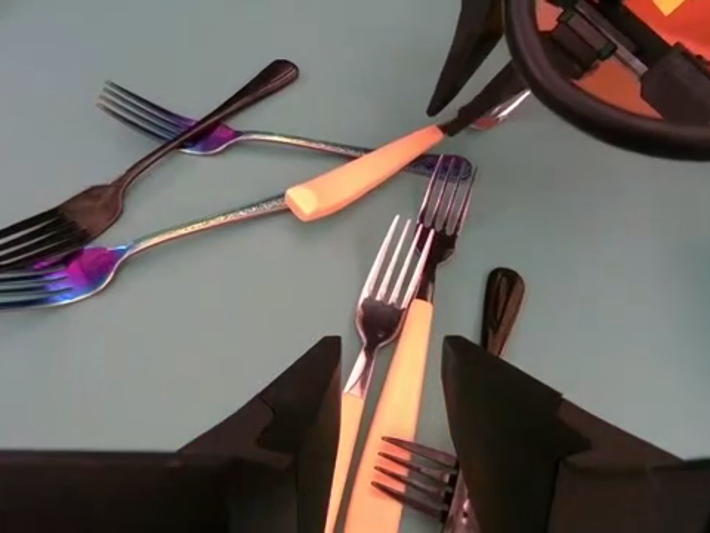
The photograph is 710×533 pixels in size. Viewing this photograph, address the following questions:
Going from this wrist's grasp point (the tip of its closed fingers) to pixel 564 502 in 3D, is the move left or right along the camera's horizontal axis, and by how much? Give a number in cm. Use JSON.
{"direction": "right", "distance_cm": 1.7}

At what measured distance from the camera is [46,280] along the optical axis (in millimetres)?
198

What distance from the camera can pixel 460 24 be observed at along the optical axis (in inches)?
9.97

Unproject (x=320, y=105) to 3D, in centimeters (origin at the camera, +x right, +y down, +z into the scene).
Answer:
(-2.1, -9.8, 29.2)

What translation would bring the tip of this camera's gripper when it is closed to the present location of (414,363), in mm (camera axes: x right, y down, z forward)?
(18, 22, 98)

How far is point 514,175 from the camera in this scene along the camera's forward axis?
29.3 cm

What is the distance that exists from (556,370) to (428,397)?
6.8 centimetres

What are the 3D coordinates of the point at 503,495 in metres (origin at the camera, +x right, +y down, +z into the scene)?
(0.023, 0.035, 0.074)

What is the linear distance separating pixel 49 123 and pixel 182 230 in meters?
0.10

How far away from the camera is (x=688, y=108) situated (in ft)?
0.67

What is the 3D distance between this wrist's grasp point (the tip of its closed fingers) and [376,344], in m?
0.10

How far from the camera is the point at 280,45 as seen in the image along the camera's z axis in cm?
31.5

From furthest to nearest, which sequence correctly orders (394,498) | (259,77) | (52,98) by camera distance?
(259,77) > (52,98) > (394,498)

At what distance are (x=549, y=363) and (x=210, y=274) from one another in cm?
16.6

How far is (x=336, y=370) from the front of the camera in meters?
0.09

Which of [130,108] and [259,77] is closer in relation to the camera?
[130,108]

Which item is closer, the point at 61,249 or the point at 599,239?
the point at 61,249

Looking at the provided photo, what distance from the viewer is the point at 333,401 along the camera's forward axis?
83 mm

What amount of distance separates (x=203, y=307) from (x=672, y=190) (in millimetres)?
300

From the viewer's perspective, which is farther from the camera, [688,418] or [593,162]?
[593,162]

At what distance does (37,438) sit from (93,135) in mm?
153

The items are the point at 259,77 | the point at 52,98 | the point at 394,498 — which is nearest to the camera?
the point at 394,498

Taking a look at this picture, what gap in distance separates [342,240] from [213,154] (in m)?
0.09

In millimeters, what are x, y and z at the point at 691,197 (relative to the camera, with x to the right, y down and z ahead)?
(219, -45, 313)

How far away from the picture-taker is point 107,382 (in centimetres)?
18.7

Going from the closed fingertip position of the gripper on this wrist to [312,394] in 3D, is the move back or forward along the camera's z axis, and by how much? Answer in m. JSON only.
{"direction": "back", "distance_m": 0.035}

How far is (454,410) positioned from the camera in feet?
0.31
